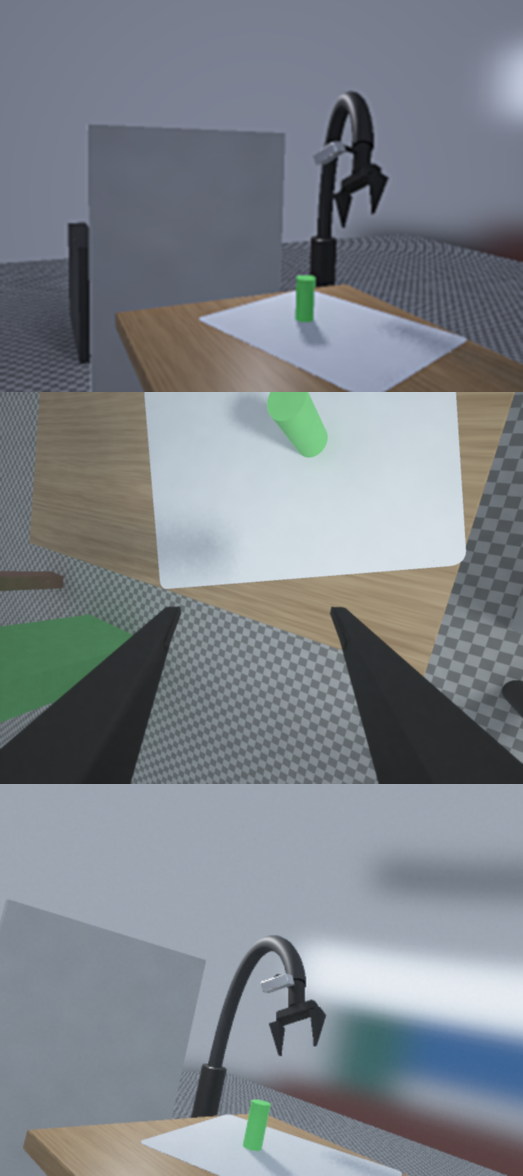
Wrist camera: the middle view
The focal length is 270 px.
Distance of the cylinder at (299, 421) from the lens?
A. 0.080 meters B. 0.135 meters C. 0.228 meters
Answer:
C
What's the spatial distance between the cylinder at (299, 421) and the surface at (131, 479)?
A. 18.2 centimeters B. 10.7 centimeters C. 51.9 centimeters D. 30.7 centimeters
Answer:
D
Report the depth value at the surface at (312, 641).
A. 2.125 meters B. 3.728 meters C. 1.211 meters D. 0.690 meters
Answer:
C
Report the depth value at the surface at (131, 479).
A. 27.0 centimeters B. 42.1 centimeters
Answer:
B
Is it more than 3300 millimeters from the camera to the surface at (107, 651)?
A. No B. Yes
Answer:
A
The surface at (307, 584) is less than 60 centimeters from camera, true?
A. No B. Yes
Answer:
B
